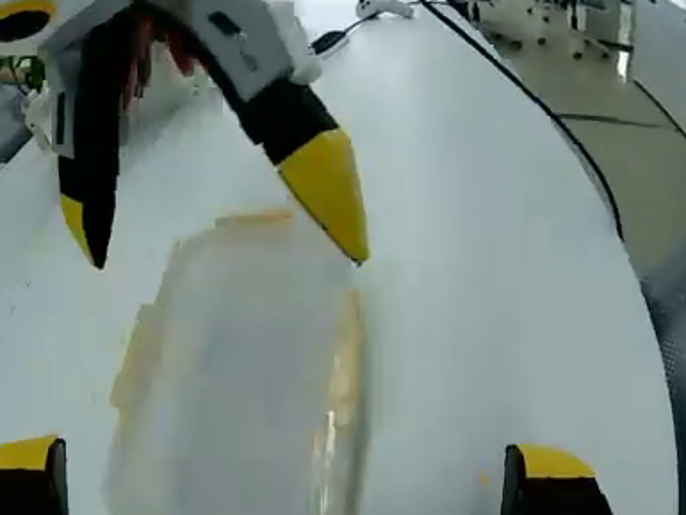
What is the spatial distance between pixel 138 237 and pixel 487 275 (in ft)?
1.10

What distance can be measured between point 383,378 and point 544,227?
0.577ft

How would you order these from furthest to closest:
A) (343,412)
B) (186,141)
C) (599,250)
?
(186,141) → (599,250) → (343,412)

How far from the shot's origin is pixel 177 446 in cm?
20.7

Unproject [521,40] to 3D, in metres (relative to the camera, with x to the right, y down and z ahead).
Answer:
(1.519, -1.755, 2.457)

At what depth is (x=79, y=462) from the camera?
0.659 feet

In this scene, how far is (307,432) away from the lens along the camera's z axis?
0.20 meters

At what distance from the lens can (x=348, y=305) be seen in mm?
259

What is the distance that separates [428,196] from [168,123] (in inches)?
17.69

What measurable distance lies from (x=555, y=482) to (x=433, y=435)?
125mm

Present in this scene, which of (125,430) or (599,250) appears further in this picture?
(599,250)

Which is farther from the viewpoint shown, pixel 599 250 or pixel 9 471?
pixel 599 250

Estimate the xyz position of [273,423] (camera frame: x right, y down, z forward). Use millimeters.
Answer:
(-40, 101, 211)

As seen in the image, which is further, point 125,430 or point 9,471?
point 125,430

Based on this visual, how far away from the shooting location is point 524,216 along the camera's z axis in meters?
0.28

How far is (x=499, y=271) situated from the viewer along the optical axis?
254 millimetres

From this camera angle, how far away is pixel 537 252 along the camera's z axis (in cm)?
25.8

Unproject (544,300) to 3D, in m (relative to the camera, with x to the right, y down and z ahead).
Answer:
(0.140, 0.027, 0.232)

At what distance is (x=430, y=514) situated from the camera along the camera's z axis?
16.3 centimetres

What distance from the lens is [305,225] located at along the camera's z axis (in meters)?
0.32

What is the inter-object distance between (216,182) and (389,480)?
1.101 feet

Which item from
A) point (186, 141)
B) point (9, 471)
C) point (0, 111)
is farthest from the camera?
point (0, 111)

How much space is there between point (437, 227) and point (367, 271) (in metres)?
0.07
